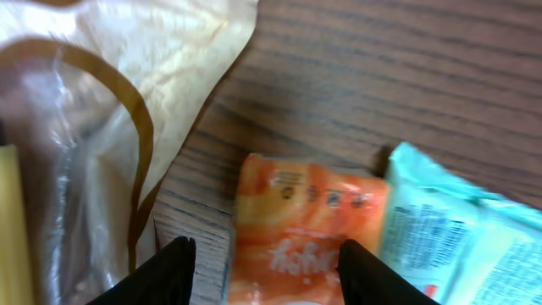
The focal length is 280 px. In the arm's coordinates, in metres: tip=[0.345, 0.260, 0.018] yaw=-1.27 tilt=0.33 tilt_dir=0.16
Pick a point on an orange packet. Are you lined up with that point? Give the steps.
Orange packet: pixel (309, 207)
Where the gripper would land: (267, 252)
Gap right in the image ≈ 0.015 m
Gap up in the image ≈ 0.016 m
Image right, in the arm's axes = (cos(yaw), sin(yaw)) = (cos(-1.27), sin(-1.27)) = (0.296, -0.955)
Image up, in the arm's axes = (-sin(yaw), cos(yaw)) = (0.955, 0.296)
Move = gap right · image right + gap up · image up = 0.015 · (0.296, -0.955) + 0.016 · (0.955, 0.296) = (0.020, -0.010) m
New position = tip + move = (0.345, 0.260) + (0.020, -0.010) = (0.365, 0.250) m
Length of the move = √(0.020² + (-0.010)²) = 0.022 m
Lined up (within 0.02 m)? 0.022 ≥ 0.02, so no
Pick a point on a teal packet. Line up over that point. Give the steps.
Teal packet: pixel (461, 246)
Where the gripper would land: (267, 252)
Gap right in the image ≈ 0.070 m
Gap up in the image ≈ 0.001 m
Image right, in the arm's axes = (cos(yaw), sin(yaw)) = (cos(-1.27), sin(-1.27)) = (0.296, -0.955)
Image up, in the arm's axes = (-sin(yaw), cos(yaw)) = (0.955, 0.296)
Move = gap right · image right + gap up · image up = 0.070 · (0.296, -0.955) + 0.001 · (0.955, 0.296) = (0.022, -0.067) m
New position = tip + move = (0.345, 0.260) + (0.022, -0.067) = (0.367, 0.193) m
Length of the move = √(0.022² + (-0.067)²) = 0.071 m
Lined up to begin with (within 0.02 m)? 0.071 ≥ 0.02, so no
